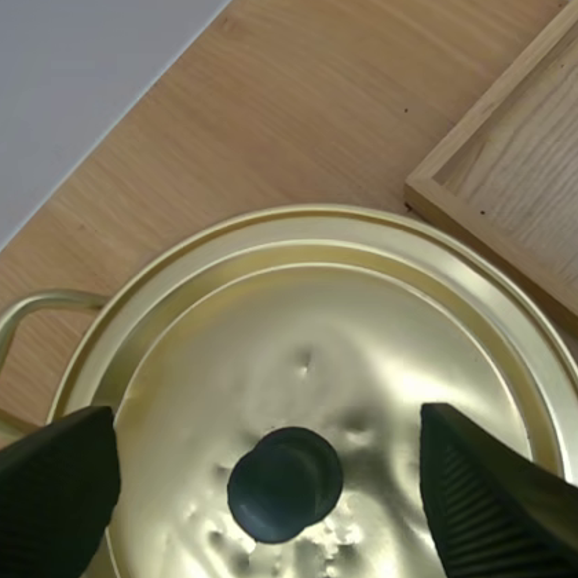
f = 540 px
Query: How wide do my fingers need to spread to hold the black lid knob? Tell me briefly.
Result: 3.3cm, roughly.
